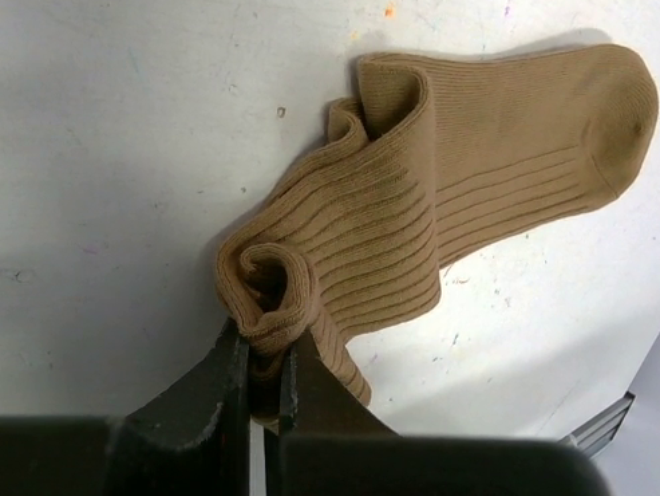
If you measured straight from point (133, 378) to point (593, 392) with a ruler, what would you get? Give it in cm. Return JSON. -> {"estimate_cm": 51.1}
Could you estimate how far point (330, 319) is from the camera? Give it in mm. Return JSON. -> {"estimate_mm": 168}
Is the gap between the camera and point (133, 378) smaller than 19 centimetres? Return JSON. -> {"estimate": true}
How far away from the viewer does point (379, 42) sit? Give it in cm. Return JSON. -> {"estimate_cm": 15.3}
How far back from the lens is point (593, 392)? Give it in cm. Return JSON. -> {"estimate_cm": 53.0}
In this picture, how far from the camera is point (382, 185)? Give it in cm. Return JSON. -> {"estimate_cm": 15.5}
